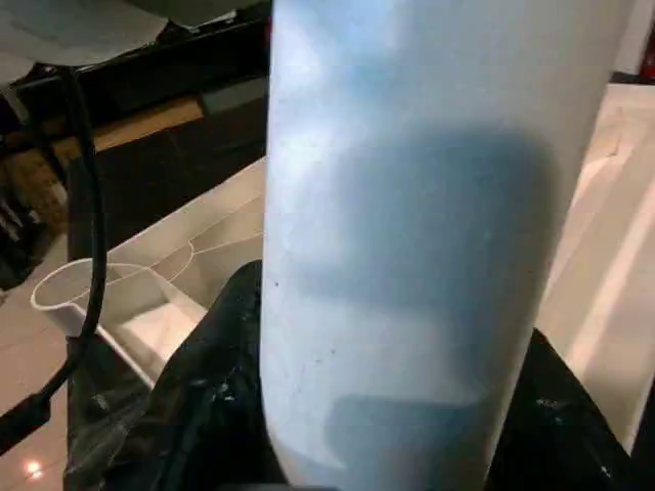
Under 41 centimetres from the camera, the spot at pixel (x=81, y=270)? Return a boolean. True
How far is the spot at pixel (x=544, y=112) from me, looking through this camera? No need to be exact. Say it as you would aloud. Five centimetres
Quick sanity check: the tube at (x=409, y=255) more than 8.8 centimetres out from the camera? Return a boolean. False
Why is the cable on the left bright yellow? It isn't yellow; it's black.
What distance separates the spot at pixel (x=544, y=112) from the tube at (x=409, y=255)? No need to be exact. Say it as you would aloud. Two centimetres
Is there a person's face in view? No, no face can be seen.
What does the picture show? A large pale, rounded object fills the middle of the view, with shiny black material beside it, white hollow parts behind it and a black cable on the left.
